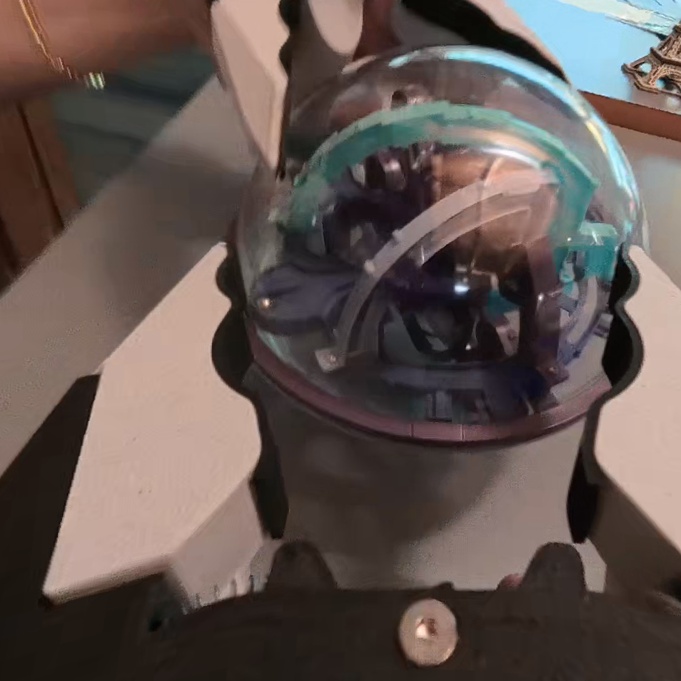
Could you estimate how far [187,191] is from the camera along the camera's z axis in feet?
1.12

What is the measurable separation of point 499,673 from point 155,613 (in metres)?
0.04

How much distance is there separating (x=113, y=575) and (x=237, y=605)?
18mm

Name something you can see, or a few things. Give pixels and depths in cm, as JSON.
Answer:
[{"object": "ball", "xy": [431, 240], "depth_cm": 12.5}, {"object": "small tower model", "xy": [671, 58], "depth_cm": 51.0}]

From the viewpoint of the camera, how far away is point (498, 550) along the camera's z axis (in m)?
0.21

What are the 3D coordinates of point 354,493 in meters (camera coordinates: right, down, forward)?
(0.010, 0.061, 0.220)

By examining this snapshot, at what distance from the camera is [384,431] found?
138mm

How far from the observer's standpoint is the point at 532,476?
22.9 centimetres

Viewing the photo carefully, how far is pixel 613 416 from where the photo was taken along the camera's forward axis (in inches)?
2.87

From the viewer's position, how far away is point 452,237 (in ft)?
0.41

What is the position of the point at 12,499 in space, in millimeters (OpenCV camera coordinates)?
(-41, 19, 77)

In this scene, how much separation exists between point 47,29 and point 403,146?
255mm

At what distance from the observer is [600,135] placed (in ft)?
0.45

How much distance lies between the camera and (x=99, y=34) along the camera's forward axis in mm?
283
